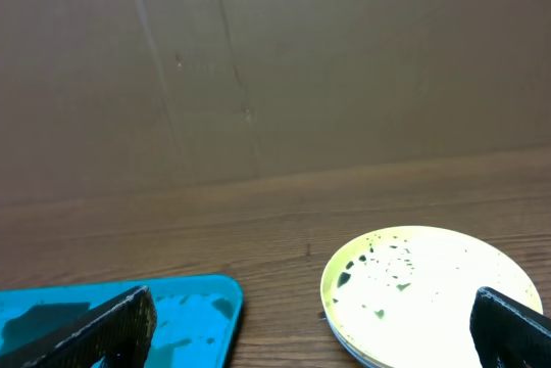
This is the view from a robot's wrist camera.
After a 20 inches push forward along its pointing axis, is the end effector still shy of the turquoise tray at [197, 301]? Yes or no?
Answer: no
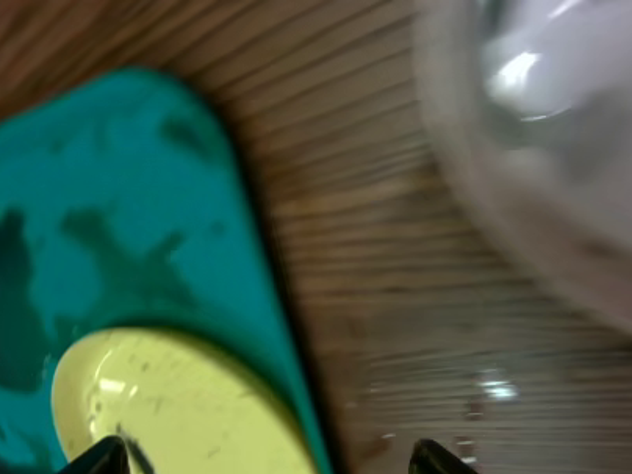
After a 10 inches push forward along its pointing axis, is the end effector still shy of the turquoise tray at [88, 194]? Yes or no?
Answer: no
